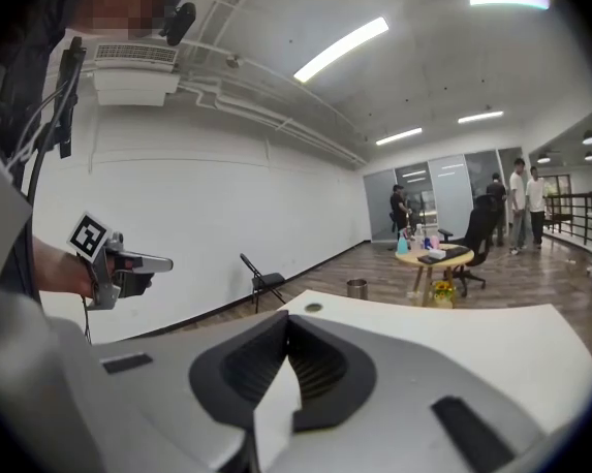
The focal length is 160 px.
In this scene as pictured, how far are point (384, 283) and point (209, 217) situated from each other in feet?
8.631

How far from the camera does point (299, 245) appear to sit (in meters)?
3.040

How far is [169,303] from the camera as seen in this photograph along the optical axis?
1.455 meters

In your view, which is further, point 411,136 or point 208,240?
point 411,136

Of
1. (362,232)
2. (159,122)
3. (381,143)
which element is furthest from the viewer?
(362,232)

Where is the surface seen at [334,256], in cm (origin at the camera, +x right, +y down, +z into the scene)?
(97.4, 51.3, 390.3)

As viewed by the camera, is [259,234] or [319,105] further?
[319,105]

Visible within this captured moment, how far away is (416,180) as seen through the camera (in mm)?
3866

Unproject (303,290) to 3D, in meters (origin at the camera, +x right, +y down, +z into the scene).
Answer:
(0.117, 0.850, 2.369)

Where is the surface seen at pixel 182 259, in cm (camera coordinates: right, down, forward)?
(-136.9, 28.6, 161.2)

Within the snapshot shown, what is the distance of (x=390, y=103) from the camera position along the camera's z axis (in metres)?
2.859

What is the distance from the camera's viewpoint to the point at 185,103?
154.9 centimetres

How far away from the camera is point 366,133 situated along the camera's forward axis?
4.158 meters

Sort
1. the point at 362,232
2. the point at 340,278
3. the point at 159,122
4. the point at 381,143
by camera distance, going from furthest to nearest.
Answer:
the point at 362,232 → the point at 381,143 → the point at 340,278 → the point at 159,122

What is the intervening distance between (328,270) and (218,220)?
2.291 m

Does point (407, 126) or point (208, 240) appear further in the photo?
point (407, 126)

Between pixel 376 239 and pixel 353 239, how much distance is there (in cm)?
95.4

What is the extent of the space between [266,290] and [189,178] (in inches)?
78.87

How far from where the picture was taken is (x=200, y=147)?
1.785m

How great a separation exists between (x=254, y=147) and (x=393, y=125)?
4161 mm

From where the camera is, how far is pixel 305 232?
3179 mm

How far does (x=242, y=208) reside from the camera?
223.2 centimetres

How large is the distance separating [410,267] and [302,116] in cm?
379.5
